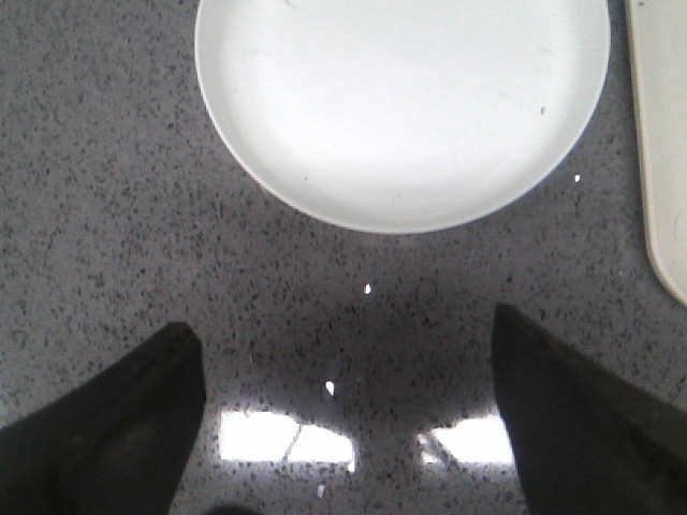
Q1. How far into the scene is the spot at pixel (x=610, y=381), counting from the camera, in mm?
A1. approx. 81 millimeters

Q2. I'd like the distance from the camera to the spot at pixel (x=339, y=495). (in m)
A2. approx. 0.219 meters

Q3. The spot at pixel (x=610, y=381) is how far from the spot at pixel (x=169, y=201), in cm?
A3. approx. 21.4 centimeters

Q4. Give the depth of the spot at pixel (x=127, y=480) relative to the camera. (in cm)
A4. approx. 8.0 centimeters

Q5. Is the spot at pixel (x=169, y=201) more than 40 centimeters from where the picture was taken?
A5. no

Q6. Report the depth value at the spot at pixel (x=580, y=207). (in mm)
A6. approx. 235 millimeters

